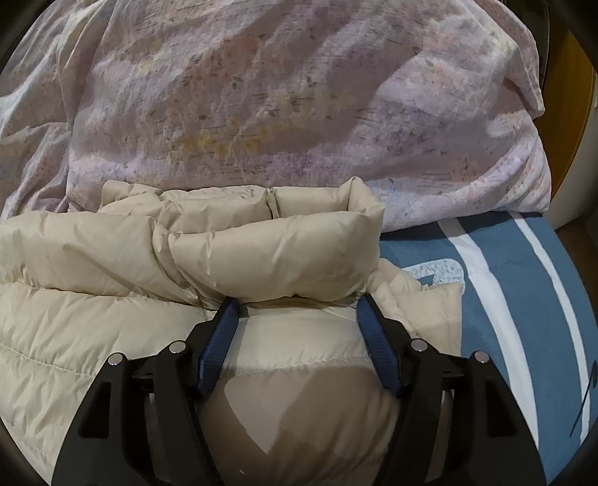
Q1. Let me know the depth of the surface at 364,155.
A1. 12.4 centimeters.

Q2. Let me know the depth of the surface at 178,248.
A2. 9.0 centimeters.

Q3. Let me know the depth of the surface at 206,110.
A3. 10.2 centimeters.

Q4. Let me know the depth of the surface at 362,146.
A4. 12.1 centimeters.

Q5. Let me know the depth of the surface at 433,208.
A5. 13.8 centimeters.

